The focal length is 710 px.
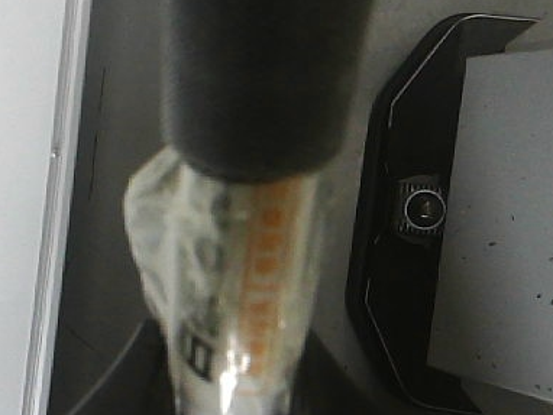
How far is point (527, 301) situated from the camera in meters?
0.684

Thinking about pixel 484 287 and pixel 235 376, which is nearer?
pixel 235 376

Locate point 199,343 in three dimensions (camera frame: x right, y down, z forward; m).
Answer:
(-0.010, 0.017, 0.090)

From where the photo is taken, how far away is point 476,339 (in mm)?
764

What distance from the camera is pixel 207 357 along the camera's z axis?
90 mm

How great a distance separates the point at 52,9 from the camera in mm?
388

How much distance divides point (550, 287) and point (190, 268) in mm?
630

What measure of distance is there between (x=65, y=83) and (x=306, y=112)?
1.167ft

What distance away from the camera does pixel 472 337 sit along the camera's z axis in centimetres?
77.4

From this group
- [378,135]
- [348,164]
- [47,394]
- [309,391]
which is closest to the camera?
[309,391]

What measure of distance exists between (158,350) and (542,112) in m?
0.666

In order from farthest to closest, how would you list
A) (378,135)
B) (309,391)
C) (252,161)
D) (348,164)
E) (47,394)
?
(348,164) > (378,135) > (47,394) > (309,391) > (252,161)

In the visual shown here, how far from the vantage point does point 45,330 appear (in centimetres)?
40.4

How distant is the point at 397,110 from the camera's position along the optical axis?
96.5 centimetres

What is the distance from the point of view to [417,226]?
0.886 meters

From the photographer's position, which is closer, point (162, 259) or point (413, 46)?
point (162, 259)

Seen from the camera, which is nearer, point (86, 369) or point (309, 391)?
point (309, 391)

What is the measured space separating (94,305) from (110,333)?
4.9 centimetres

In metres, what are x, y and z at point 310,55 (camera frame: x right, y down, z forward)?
(0.003, -0.014, 0.068)

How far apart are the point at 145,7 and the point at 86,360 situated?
54.3cm

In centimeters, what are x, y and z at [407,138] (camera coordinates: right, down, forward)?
(17.1, -9.1, 94.8)

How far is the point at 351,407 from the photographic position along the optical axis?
0.092m

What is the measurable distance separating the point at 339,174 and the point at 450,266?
0.288 meters
